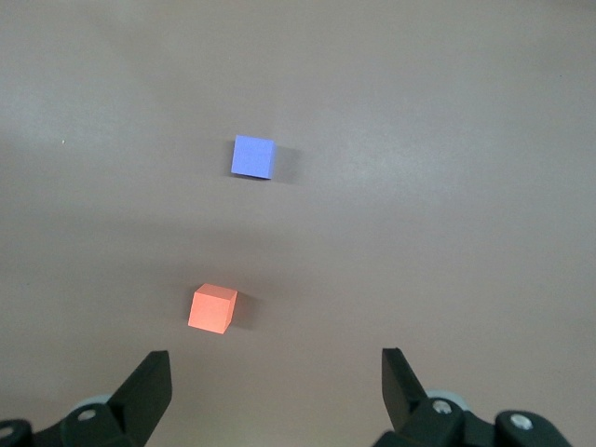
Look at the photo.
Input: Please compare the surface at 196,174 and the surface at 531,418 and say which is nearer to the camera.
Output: surface at 531,418
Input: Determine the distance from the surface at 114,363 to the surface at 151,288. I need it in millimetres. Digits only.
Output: 170
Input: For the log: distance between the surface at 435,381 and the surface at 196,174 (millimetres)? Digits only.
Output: 572
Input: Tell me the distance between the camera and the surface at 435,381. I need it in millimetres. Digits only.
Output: 659
